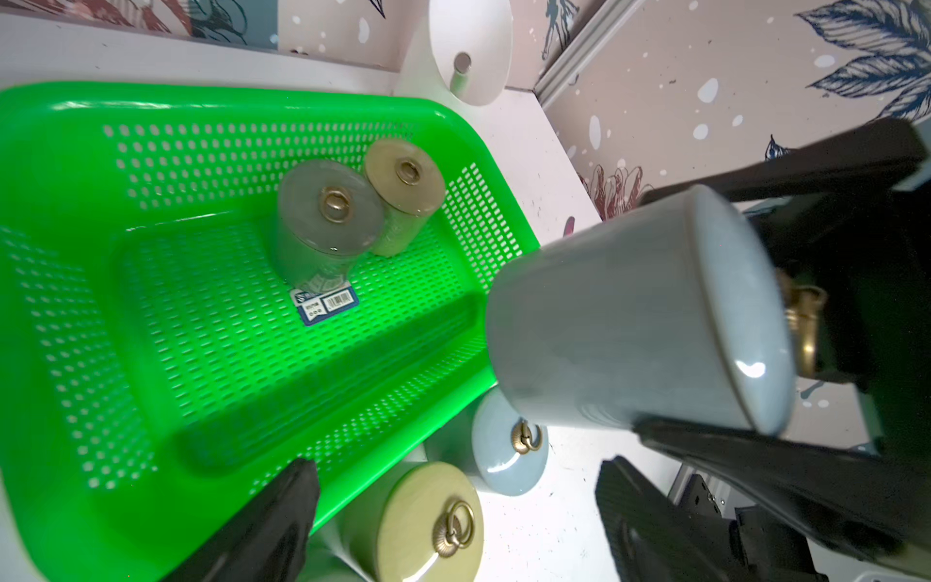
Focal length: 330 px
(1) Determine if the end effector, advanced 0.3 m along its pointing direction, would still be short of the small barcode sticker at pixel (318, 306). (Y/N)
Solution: N
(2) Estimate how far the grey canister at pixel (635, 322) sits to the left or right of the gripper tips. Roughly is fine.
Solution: 0.05 m right
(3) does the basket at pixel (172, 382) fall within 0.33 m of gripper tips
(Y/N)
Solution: Y
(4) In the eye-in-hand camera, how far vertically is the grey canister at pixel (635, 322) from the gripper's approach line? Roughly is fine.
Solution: 0.04 m up
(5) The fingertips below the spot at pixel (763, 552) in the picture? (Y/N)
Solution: N
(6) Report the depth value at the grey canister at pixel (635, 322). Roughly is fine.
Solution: ~0.09 m
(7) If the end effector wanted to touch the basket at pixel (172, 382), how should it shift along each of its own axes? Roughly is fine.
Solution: 0.20 m left, 0.08 m down, 0.12 m forward
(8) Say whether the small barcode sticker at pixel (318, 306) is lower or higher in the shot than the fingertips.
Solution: higher
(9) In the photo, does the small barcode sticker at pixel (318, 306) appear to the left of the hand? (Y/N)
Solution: Y
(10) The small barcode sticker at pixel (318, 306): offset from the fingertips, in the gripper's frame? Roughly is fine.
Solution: 0.13 m left, 0.07 m down, 0.20 m forward
